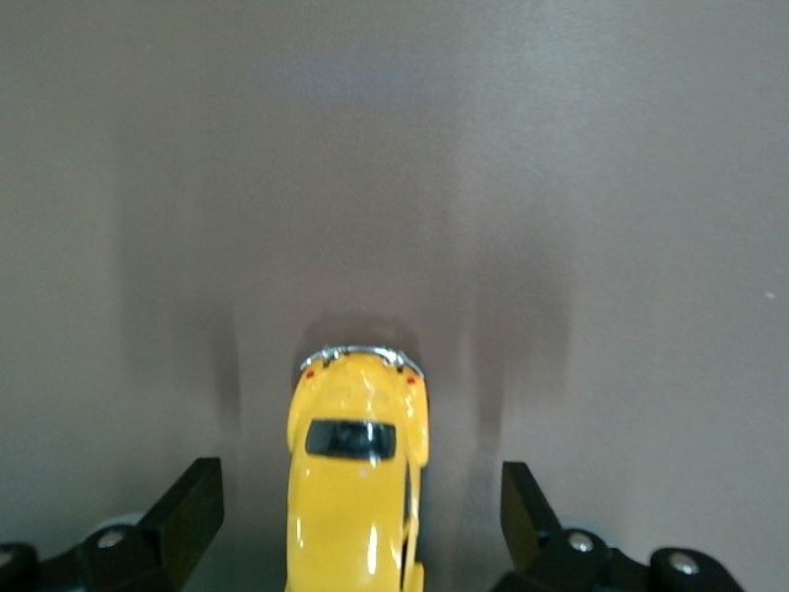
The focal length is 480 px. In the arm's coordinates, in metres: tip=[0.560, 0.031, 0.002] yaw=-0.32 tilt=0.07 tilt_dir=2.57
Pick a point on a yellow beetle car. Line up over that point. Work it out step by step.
Yellow beetle car: pixel (354, 487)
Going straight down, the gripper lands at: (366, 471)
Gap right in the image ≈ 0.000 m
Gap up in the image ≈ 0.009 m (measured parallel to the ground, though from here the point appears below the landing spot)
Image right, in the arm's axes = (cos(yaw), sin(yaw)) = (cos(-0.32), sin(-0.32)) = (0.949, -0.315)
Image up, in the arm's axes = (-sin(yaw), cos(yaw)) = (0.315, 0.949)
Move = gap right · image right + gap up · image up = 0.000 · (0.949, -0.315) + 0.009 · (0.315, 0.949) = (0.003, 0.009) m
New position = tip + move = (0.560, 0.031) + (0.003, 0.009) = (0.563, 0.040) m
Distance to move = √(0.003² + 0.009²) = 0.009 m
Already lined up (within 0.02 m)? 0.009 < 0.02, so yes
